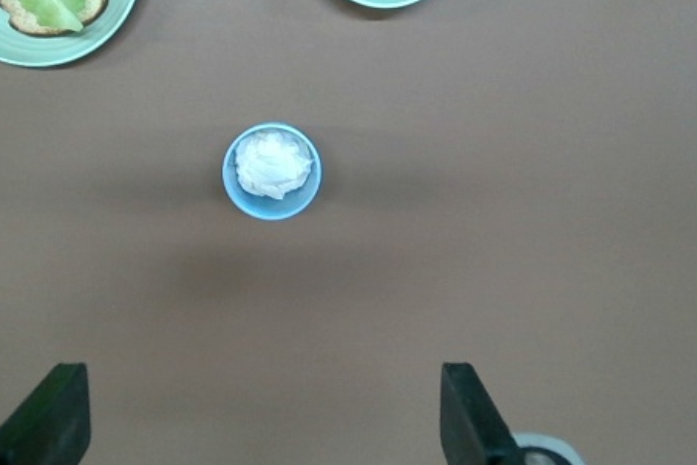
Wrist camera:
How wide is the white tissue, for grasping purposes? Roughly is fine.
6 centimeters
